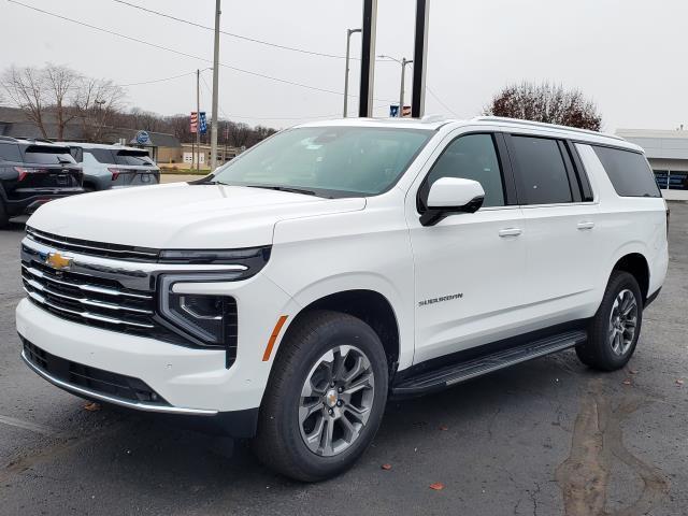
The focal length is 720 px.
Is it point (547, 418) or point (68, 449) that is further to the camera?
point (547, 418)

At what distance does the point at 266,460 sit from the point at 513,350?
6.77ft

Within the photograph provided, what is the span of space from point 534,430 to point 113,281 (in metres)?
2.84

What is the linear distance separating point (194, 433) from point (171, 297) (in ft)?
4.70

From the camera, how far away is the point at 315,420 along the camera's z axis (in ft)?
11.9

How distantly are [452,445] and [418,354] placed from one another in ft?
2.13

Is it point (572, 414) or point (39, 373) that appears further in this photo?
point (572, 414)

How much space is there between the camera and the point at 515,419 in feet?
15.6

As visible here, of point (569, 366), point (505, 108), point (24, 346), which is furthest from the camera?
point (505, 108)

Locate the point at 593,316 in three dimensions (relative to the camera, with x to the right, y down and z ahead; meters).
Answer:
(1.97, 0.46, 5.64)

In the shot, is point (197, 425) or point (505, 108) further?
point (505, 108)

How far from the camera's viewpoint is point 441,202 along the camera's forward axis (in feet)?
12.7

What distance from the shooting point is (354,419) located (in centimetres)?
377

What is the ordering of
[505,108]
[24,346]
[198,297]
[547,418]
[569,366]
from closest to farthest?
[198,297] → [24,346] → [547,418] → [569,366] → [505,108]

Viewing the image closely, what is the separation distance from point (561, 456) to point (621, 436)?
2.01ft

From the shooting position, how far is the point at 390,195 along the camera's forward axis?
12.9 ft

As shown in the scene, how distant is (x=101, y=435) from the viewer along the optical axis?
4.13 m

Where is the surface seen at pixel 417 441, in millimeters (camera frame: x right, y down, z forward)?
(441, 1097, 4289)

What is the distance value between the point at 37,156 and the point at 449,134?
38.5ft

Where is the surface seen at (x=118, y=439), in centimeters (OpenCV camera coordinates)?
(-129, 103, 409)

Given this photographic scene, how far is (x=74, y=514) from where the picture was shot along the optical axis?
127 inches

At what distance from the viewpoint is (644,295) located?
6336 millimetres

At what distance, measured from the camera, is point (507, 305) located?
4586mm
